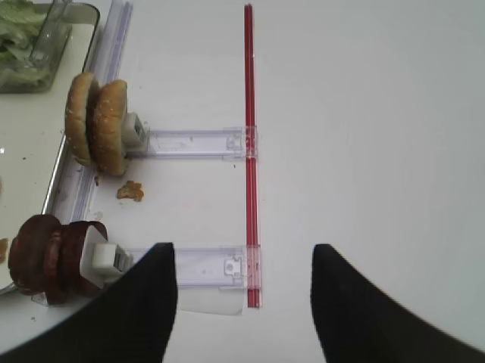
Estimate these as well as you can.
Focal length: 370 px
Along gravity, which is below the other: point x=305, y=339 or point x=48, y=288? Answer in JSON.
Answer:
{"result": "point x=305, y=339"}
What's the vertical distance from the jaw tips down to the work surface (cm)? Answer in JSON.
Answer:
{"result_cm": 20.8}
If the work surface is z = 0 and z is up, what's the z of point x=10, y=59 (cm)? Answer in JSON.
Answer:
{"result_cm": 2.6}
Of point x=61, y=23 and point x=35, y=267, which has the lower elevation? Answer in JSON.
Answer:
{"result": "point x=61, y=23"}
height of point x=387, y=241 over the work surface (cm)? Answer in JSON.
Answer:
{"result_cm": 0.0}
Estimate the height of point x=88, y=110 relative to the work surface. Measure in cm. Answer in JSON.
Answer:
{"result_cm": 7.7}
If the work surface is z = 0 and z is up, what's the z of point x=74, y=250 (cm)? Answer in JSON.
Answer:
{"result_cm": 5.7}
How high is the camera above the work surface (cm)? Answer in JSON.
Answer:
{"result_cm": 32.8}
